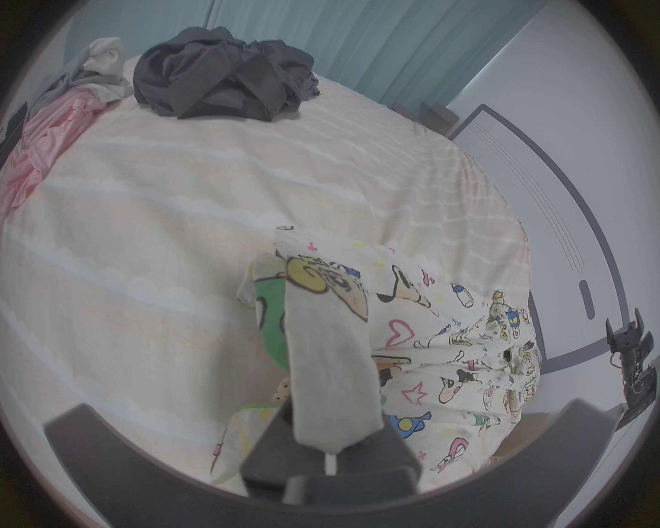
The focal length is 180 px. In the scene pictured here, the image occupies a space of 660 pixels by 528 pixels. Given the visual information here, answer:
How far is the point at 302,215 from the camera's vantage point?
0.530 feet

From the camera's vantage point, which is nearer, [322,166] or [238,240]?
[238,240]

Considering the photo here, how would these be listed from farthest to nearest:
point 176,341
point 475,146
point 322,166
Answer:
point 475,146 > point 322,166 > point 176,341

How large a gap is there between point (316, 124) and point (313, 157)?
0.14 meters

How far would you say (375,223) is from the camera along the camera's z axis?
204 millimetres

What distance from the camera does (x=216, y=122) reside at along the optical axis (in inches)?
6.91

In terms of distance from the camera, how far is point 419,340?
0.398ft

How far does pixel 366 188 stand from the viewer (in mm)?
233

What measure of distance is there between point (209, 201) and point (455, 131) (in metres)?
1.54

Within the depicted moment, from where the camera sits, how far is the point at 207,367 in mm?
83

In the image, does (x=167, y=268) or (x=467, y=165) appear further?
(x=467, y=165)

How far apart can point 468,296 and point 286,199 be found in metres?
0.23

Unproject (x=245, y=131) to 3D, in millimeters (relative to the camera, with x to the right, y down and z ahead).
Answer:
(-110, -174, 188)

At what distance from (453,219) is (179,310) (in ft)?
1.52

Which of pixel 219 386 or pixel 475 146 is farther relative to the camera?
pixel 475 146

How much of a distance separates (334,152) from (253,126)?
126 millimetres

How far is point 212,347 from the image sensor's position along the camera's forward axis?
89 mm

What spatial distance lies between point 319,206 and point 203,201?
107mm

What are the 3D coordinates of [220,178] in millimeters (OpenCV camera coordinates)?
(-101, -79, 140)

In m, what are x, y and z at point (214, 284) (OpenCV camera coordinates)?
(-0.075, 0.013, 0.105)

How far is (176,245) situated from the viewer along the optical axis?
4.02 inches

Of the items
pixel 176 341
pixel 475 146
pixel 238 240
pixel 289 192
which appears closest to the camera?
pixel 176 341

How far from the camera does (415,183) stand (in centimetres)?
33.2
